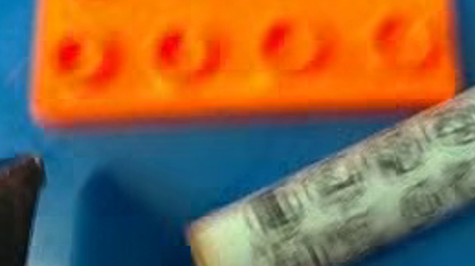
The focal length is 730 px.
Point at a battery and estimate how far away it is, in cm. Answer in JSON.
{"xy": [474, 145], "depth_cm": 9.5}
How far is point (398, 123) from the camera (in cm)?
10.6
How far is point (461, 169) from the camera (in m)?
0.095
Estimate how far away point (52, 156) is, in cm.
11.4
